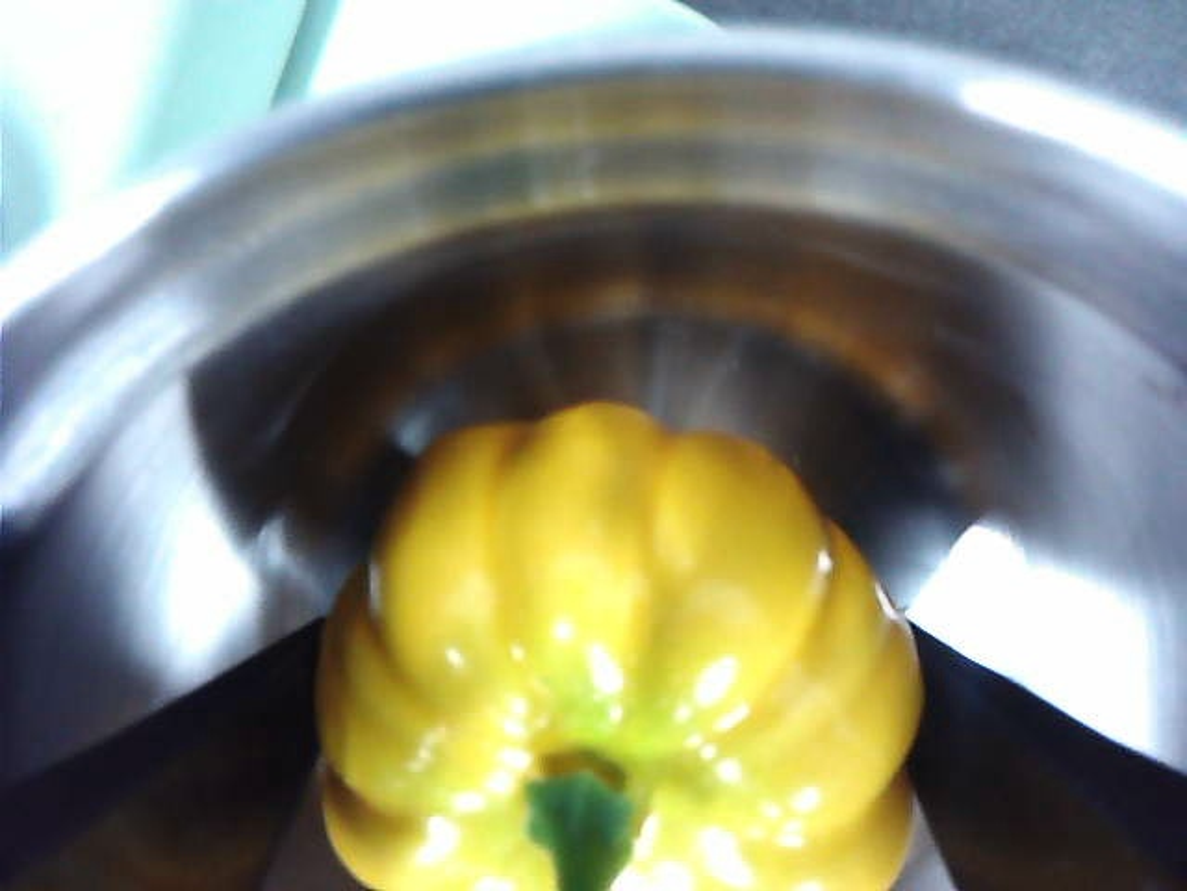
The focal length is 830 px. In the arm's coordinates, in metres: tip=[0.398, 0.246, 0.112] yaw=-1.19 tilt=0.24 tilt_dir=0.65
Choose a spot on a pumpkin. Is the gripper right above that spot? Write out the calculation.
Pumpkin: at (618, 648)
Where the gripper would land: (614, 644)
Gap right in the picture ≈ 0.002 m
Gap up in the picture ≈ 0.016 m
Picture right, in the arm's axes = (cos(yaw), sin(yaw)) = (cos(-1.19), sin(-1.19)) = (0.372, -0.928)
Picture up, in the arm's axes = (-sin(yaw), cos(yaw)) = (0.928, 0.372)
Move = gap right × picture right + gap up × picture up = 0.002 × (0.372, -0.928) + 0.016 × (0.928, 0.372) = (0.016, 0.004) m
Target = tip + move = (0.398, 0.246) + (0.016, 0.004) = (0.414, 0.250) m
Length of the move = √(0.016² + 0.004²) = 0.016 m
Lined up (within 0.02 m)? 0.016 < 0.02, so yes
